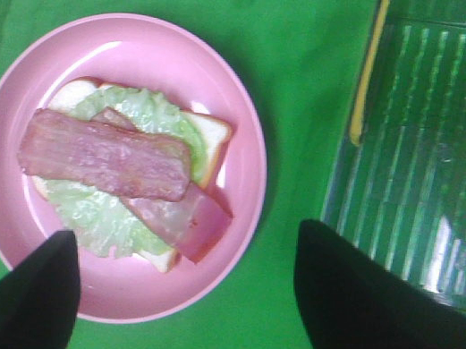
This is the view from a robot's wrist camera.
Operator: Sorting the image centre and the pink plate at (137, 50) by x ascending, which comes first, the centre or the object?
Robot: the object
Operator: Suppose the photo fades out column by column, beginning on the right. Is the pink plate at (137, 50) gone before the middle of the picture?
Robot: no
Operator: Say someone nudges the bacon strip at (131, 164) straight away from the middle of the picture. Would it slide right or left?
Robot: left
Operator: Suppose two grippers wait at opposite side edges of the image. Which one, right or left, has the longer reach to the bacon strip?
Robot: right
